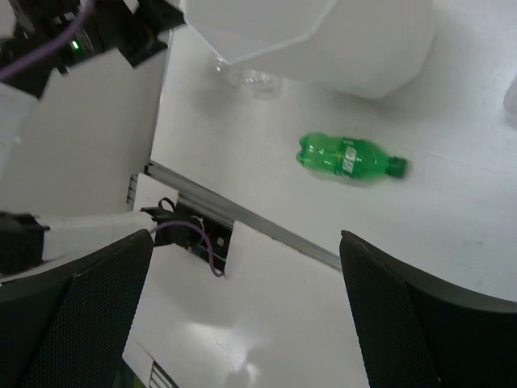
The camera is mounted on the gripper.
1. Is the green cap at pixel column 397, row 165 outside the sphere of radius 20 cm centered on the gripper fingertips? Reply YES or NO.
YES.
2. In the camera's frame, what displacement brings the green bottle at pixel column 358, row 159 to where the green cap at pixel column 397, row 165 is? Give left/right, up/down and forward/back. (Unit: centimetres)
Right by 5.5 cm, down by 0.9 cm, back by 0.7 cm.
